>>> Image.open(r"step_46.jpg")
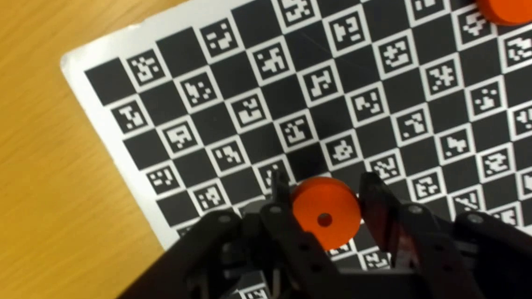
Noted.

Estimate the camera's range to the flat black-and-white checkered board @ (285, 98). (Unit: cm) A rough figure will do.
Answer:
18cm
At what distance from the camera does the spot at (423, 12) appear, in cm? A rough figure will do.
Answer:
17cm
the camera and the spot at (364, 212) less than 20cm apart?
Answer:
yes
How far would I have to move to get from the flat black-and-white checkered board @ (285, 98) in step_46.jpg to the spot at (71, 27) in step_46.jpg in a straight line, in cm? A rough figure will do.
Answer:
12cm
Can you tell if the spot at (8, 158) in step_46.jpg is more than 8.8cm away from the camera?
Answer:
yes
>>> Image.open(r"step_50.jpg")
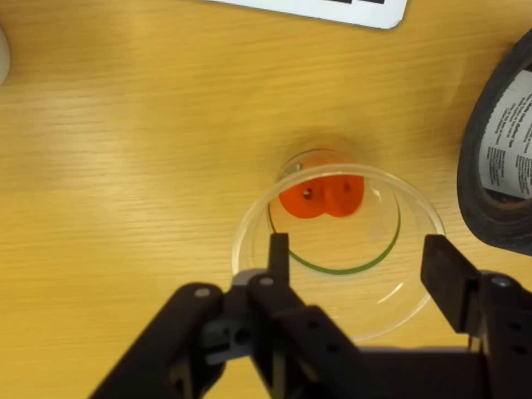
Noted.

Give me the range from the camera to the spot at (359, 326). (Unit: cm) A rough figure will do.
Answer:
33cm
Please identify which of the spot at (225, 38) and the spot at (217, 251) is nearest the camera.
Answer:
the spot at (225, 38)
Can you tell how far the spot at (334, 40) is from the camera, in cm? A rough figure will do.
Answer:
24cm
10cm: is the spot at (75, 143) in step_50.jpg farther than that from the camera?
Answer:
yes
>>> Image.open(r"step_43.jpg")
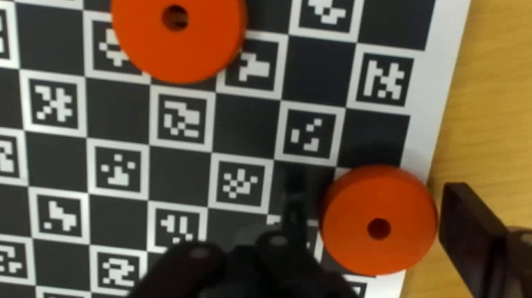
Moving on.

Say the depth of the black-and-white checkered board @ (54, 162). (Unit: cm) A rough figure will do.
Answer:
17cm
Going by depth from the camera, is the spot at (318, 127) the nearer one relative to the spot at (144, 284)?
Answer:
no
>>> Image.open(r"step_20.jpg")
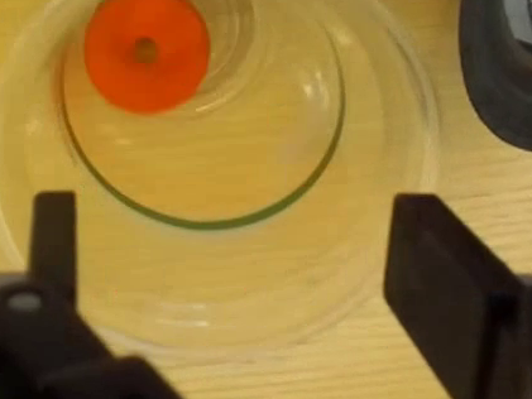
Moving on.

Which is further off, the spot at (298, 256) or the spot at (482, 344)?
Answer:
the spot at (298, 256)
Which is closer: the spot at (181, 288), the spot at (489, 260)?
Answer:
the spot at (489, 260)
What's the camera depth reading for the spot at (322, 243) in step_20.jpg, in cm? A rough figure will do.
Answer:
34cm
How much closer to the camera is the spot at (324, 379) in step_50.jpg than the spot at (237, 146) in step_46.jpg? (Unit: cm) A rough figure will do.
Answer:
11cm
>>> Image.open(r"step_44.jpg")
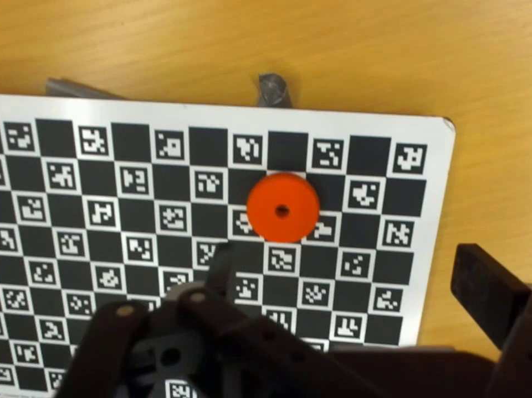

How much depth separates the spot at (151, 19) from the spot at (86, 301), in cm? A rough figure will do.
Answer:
3cm
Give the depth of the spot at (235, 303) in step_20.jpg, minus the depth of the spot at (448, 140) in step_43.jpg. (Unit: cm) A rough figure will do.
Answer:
17cm
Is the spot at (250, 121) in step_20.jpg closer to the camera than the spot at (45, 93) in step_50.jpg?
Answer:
no
